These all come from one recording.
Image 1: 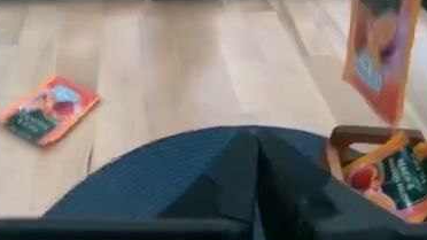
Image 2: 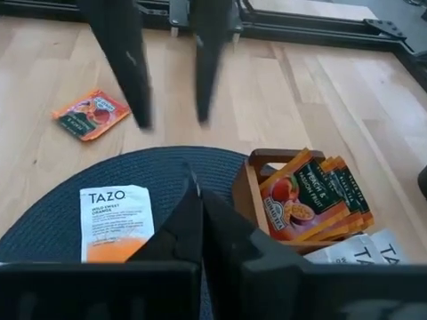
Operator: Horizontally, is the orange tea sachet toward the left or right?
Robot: left
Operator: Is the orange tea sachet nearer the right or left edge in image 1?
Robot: left
